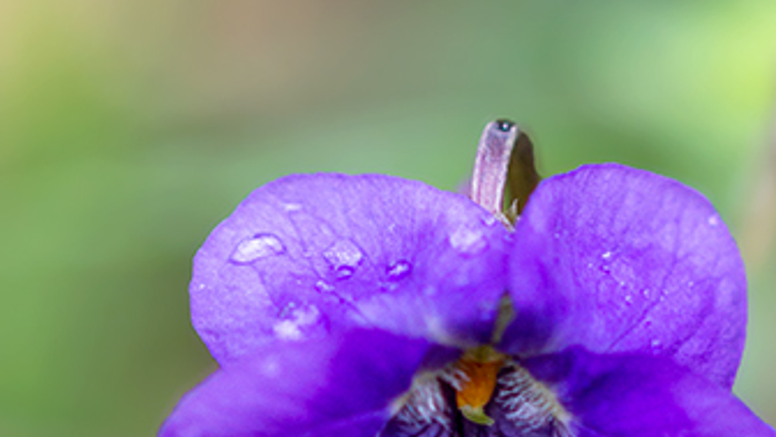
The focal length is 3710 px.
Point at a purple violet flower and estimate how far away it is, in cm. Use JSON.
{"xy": [467, 398], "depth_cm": 13.0}
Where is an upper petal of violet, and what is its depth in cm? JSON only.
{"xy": [349, 264], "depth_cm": 12.2}
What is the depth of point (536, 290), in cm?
12.4
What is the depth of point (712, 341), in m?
0.12
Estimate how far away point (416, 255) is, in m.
0.12
